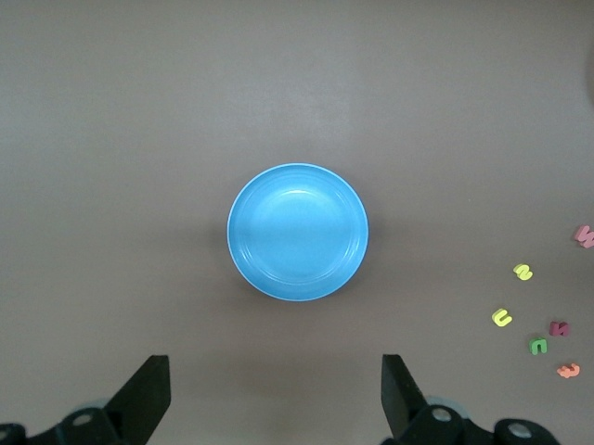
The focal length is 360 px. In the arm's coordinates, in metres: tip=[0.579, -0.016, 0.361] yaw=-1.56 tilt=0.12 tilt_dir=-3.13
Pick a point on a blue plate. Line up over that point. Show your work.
Blue plate: at (298, 231)
Spot straight below the gripper: (292, 217)
Offset right in the picture ≈ 0.008 m
Offset up in the picture ≈ -0.020 m
Picture right, in the arm's axes = (cos(yaw), sin(yaw)) = (cos(-1.56), sin(-1.56)) = (0.011, -1.000)
Picture up, in the arm's axes = (-sin(yaw), cos(yaw)) = (1.000, 0.011)
Move = offset right * picture right + offset up * picture up = 0.008 * (0.011, -1.000) + (-0.020) * (1.000, 0.011) = (-0.020, -0.008) m
New position = tip + move = (0.579, -0.016) + (-0.020, -0.008) = (0.559, -0.024) m
Length of the move = sqrt((-0.020)^2 + (-0.008)^2) = 0.022 m
Lined up before moving (within 0.02 m)? 0.022 >= 0.02, so no
